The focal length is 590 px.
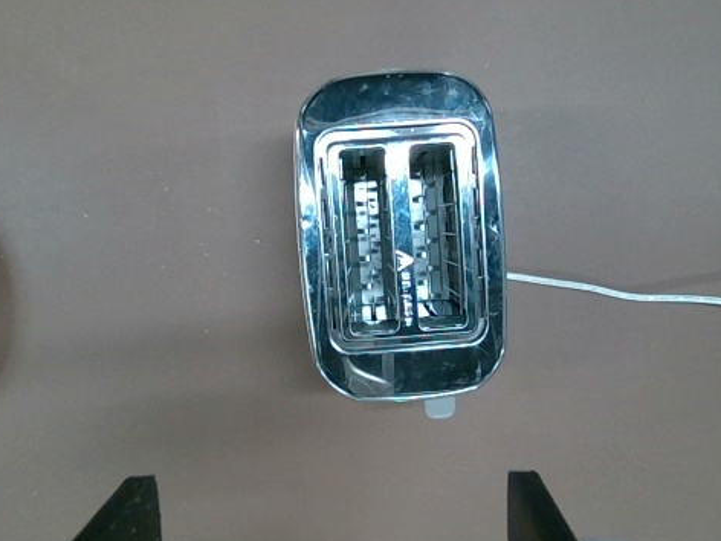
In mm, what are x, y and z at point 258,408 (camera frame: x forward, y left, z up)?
(634, 108, -148)

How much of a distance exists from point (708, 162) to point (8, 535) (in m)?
0.85

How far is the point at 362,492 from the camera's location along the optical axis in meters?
0.64

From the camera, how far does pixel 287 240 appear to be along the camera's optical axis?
0.62 meters

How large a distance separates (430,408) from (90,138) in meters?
0.44

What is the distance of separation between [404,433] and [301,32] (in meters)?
0.43

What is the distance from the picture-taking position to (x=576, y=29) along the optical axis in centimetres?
59.9

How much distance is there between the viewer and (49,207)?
0.62m

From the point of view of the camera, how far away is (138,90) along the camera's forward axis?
1.998 feet

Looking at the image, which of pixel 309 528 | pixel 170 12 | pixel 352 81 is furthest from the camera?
pixel 309 528

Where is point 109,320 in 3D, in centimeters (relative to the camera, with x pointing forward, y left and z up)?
(62.8, 26.5, -5.2)

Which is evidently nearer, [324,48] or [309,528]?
[324,48]

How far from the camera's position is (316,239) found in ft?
1.44

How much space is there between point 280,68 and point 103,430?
0.43 m

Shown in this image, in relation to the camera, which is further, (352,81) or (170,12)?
(170,12)

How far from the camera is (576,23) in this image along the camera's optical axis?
0.60 m

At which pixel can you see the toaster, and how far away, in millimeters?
[402,259], 445 millimeters

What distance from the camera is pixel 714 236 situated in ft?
2.01
